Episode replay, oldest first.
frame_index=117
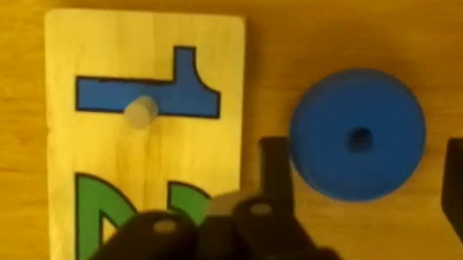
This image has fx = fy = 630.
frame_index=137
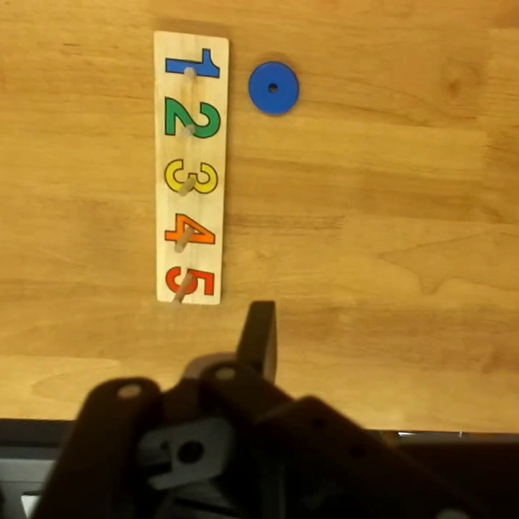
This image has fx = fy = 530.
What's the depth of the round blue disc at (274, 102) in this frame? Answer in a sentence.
It's 41.2 centimeters away.
